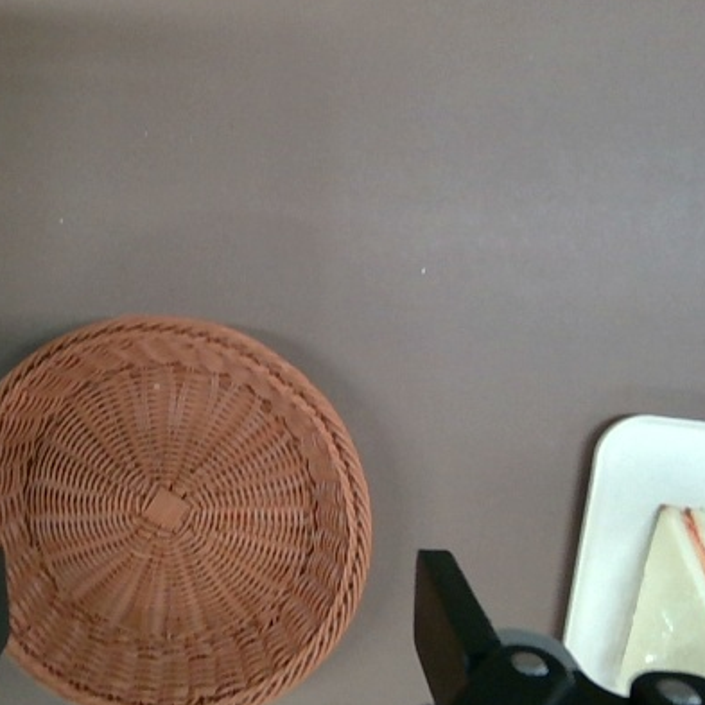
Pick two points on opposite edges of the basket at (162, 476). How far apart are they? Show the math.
Actual size ≈ 29.0 cm
Edge pixels: (68, 335), (264, 702)
Size in pixels = √((264 − 68)² + (702 − 335)²) = 416 px
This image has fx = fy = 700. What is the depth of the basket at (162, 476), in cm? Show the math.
Distance = focal length × actual size / size in pixels = 700 × 29.0 / 416 = 48.8 cm
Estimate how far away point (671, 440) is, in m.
0.50
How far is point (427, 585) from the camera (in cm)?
13.5
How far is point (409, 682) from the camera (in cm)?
53.5
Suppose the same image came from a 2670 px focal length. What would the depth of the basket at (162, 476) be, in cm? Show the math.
Distance = focal length × actual size / size in pixels = 2670 × 29.0 / 416 = 186.1 cm
